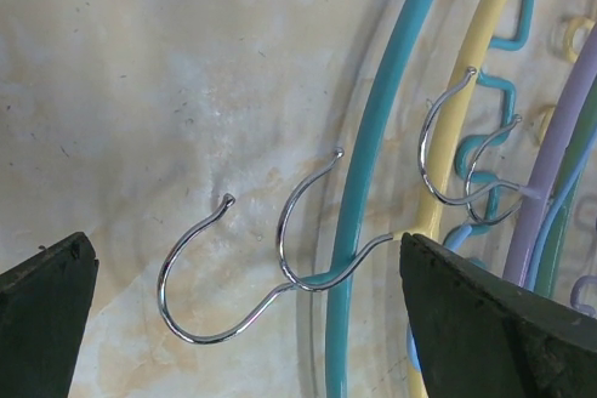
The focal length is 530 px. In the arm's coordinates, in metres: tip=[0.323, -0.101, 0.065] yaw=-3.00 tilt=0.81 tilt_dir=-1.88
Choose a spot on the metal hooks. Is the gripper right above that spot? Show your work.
Metal hooks: pixel (209, 340)
Where the gripper would land: (185, 210)
Offset right in the picture ≈ 0.010 m
Offset up in the picture ≈ -0.056 m
Picture right, in the arm's axes = (cos(yaw), sin(yaw)) = (cos(-3.00), sin(-3.00)) = (-0.990, -0.141)
Picture up, in the arm's axes = (-sin(yaw), cos(yaw)) = (0.141, -0.990)
Move = offset right × picture right + offset up × picture up = 0.010 × (-0.990, -0.141) + (-0.056) × (0.141, -0.990) = (-0.018, 0.054) m
New position = tip + move = (0.323, -0.101) + (-0.018, 0.054) = (0.305, -0.047) m
Length of the move = √((-0.018)² + 0.054²) = 0.057 m
Lined up (within 0.02 m)? 0.057 ≥ 0.02, so no
